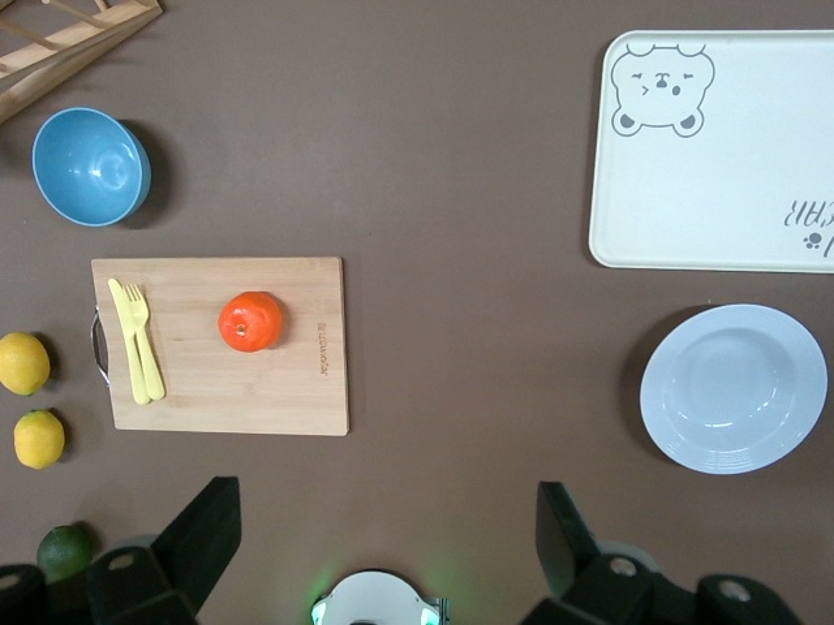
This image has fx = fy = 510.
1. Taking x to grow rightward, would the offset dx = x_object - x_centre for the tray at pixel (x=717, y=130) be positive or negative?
positive
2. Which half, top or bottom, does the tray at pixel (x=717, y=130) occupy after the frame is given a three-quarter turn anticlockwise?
bottom
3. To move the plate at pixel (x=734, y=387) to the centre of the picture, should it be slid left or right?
left
